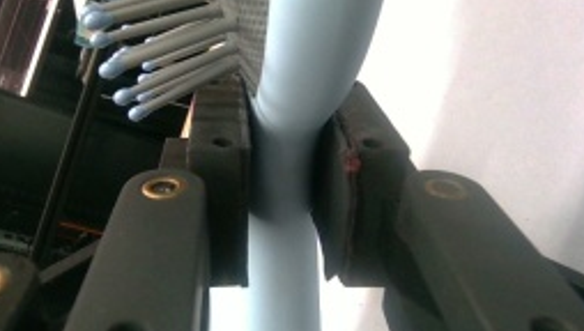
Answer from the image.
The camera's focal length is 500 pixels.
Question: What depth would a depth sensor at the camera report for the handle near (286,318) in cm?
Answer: About 9.9 cm.

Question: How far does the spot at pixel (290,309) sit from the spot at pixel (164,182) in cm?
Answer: About 3.8 cm.

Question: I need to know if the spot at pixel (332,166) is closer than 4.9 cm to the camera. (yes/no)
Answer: No.

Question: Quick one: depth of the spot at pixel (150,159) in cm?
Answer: About 162.9 cm.

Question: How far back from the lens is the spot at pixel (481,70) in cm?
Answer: About 14.7 cm.

